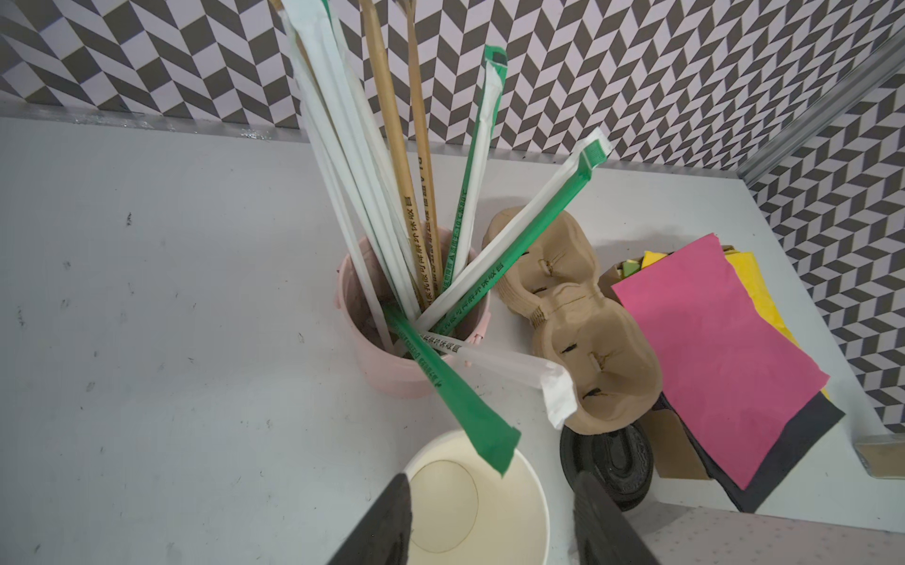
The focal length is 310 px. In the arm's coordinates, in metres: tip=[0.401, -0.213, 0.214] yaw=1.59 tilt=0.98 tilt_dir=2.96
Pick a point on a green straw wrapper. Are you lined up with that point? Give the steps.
Green straw wrapper: at (460, 406)
Where the gripper would land, going straight down: (417, 489)
Gap right in the image ≈ -0.002 m
Gap up in the image ≈ 0.028 m
Image right, in the arm's axes = (cos(yaw), sin(yaw)) = (cos(1.59), sin(1.59)) = (-0.019, 1.000)
Image up, in the arm's axes = (-sin(yaw), cos(yaw)) = (-1.000, -0.019)
Move = gap right * image right + gap up * image up = -0.002 * (-0.019, 1.000) + 0.028 * (-1.000, -0.019) = (-0.028, -0.003) m
Target = tip + move = (0.401, -0.213) + (-0.028, -0.003) = (0.373, -0.216) m
Distance to move = sqrt((-0.028)^2 + (-0.003)^2) = 0.028 m
Lined up (within 0.02 m)? 0.028 >= 0.02, so no
